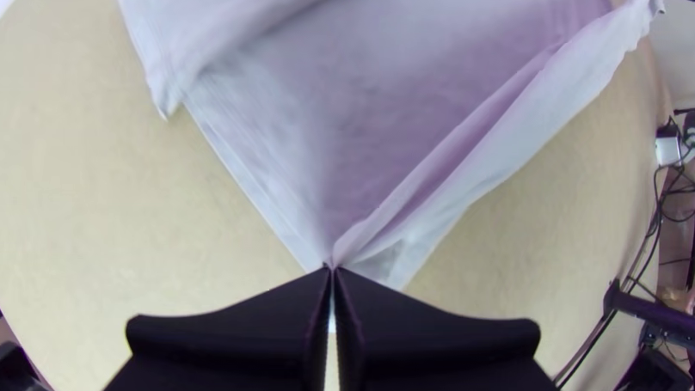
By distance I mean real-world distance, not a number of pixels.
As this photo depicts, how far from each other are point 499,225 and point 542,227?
6.0 cm

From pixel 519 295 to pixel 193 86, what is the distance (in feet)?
1.021

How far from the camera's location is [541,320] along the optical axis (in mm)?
243

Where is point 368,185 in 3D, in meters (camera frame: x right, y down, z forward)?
(0.014, -0.007, 0.192)

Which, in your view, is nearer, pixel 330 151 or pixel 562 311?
pixel 330 151

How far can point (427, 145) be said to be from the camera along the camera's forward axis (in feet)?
0.658

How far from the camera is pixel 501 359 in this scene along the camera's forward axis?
0.130 ft

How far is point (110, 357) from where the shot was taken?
153 millimetres

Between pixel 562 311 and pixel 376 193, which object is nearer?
pixel 376 193

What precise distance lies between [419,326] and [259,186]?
0.146 metres

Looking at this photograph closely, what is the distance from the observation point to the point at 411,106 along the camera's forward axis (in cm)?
19.6

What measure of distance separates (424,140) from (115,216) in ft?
0.719

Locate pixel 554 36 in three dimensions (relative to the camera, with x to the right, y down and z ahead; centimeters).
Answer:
(22.9, -17.3, 23.1)

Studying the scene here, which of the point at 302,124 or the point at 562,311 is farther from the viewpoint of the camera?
the point at 562,311

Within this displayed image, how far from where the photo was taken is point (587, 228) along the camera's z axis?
255 mm

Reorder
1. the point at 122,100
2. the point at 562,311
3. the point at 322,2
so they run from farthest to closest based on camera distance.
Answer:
the point at 562,311
the point at 322,2
the point at 122,100

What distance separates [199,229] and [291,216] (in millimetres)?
60

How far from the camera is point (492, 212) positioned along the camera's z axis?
0.217 metres

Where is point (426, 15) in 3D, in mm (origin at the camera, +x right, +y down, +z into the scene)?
(63, -140, 196)

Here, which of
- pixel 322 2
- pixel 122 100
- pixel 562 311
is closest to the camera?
pixel 122 100

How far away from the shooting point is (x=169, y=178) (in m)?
0.163

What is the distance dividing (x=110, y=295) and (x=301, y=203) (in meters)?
0.159

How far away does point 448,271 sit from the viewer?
8.26 inches
